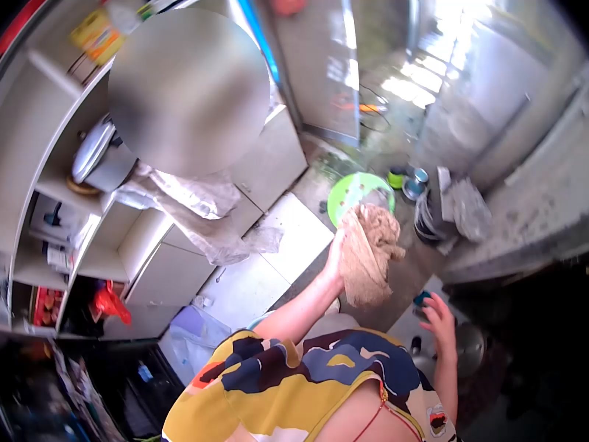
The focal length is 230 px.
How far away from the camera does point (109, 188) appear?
2.142 ft

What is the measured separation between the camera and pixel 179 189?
31.64 inches

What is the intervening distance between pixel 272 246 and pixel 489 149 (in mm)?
1555

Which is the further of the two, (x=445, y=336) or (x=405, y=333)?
(x=405, y=333)

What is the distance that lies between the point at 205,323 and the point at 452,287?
172.2cm

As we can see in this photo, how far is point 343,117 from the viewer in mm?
1421

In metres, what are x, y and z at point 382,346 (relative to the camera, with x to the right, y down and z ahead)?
(0.152, 0.210, 0.321)

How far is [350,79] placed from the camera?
41.35 inches

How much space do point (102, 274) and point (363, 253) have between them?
1274mm

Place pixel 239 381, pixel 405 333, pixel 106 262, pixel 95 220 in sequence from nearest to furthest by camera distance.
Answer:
1. pixel 239 381
2. pixel 95 220
3. pixel 106 262
4. pixel 405 333

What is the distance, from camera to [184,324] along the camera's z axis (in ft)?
4.993

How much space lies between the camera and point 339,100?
1727mm

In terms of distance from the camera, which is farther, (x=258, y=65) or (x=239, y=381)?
(x=258, y=65)

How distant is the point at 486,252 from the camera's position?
0.620 meters

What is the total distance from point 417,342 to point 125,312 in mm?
1647

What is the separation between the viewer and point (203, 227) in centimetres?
104.2

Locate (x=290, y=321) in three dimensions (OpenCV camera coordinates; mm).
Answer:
(-8, 183, 386)

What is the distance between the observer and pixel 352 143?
159.2 cm

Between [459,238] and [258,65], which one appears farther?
[459,238]

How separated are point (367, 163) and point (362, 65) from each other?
1.224 meters

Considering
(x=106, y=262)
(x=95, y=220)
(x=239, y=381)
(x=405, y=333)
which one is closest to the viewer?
(x=239, y=381)

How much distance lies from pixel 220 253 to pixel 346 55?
4.118 ft

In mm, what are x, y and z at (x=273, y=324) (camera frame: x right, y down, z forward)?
(-39, 192, 390)
